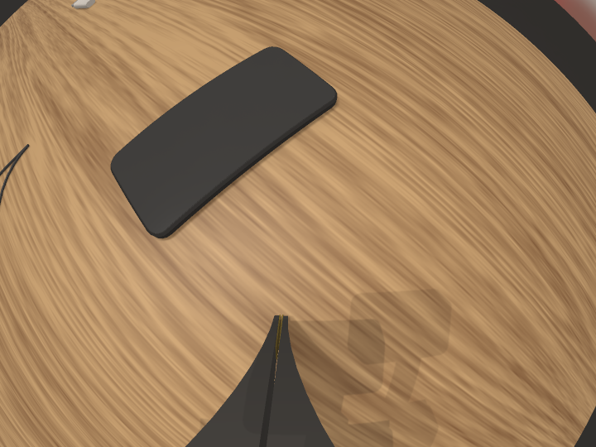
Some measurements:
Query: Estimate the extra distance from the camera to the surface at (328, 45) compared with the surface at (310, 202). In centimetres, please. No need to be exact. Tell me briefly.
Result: The gap is 3 cm.
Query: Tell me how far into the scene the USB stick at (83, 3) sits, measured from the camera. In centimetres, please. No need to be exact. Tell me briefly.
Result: Roughly 21 cm.
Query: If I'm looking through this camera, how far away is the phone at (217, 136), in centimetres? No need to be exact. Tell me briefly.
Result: About 16 cm.
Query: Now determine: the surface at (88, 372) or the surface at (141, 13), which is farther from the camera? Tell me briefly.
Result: The surface at (141, 13) is deeper.
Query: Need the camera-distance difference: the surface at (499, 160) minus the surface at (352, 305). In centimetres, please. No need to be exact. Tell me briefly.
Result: That's about 3 cm.
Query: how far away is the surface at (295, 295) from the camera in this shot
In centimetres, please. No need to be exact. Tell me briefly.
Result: About 15 cm from the camera.
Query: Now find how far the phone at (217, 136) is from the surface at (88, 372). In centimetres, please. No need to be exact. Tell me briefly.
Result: My estimate is 18 cm.
